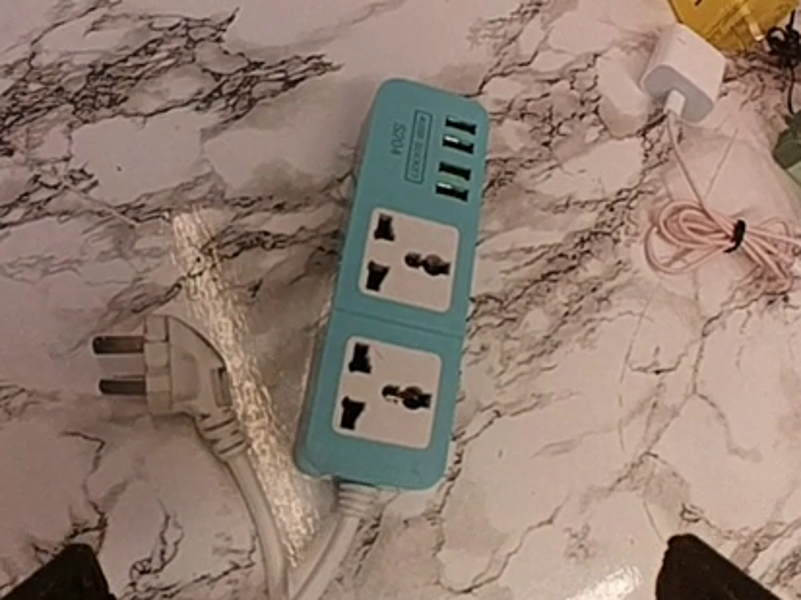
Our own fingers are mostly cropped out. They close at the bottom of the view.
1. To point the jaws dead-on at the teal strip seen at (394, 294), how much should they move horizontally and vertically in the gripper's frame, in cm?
Right: 0.5 cm, down: 2.5 cm.
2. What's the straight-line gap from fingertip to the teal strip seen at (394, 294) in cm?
14.3 cm.
